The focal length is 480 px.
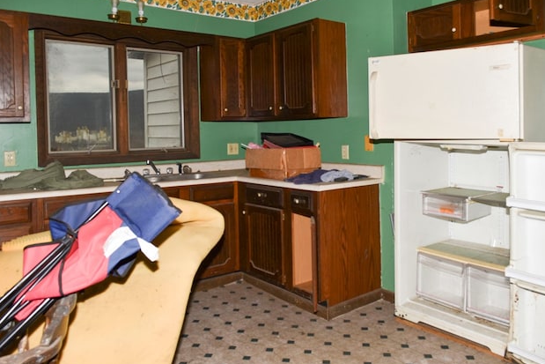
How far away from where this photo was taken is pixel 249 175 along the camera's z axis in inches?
163

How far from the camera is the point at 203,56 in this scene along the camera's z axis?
444 cm

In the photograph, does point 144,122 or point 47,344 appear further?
point 144,122

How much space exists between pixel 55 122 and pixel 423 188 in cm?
291

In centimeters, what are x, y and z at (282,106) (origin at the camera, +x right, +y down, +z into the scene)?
(8, -64, 406)

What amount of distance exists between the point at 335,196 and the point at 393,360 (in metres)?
1.15

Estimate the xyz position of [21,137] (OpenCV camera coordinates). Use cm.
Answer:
(-190, -33, 368)

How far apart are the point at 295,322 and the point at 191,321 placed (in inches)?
28.7

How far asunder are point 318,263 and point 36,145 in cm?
233

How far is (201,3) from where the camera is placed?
4478 millimetres

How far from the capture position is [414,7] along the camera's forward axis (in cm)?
358

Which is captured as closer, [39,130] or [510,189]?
[510,189]

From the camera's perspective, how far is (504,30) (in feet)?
9.74

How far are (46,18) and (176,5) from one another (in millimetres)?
1171

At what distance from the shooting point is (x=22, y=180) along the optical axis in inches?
134

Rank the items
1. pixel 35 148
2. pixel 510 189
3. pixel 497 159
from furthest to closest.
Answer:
pixel 35 148, pixel 497 159, pixel 510 189

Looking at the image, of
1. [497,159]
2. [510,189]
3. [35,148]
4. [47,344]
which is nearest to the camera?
[47,344]

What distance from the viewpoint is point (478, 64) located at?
8.60ft

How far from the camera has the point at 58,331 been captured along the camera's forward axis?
1208 millimetres

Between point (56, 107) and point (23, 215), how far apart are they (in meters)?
1.10

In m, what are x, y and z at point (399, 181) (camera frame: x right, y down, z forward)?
(0.84, -0.01, 3.21)

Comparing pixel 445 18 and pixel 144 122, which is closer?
pixel 445 18

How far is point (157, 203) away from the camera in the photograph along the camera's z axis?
1.28 metres
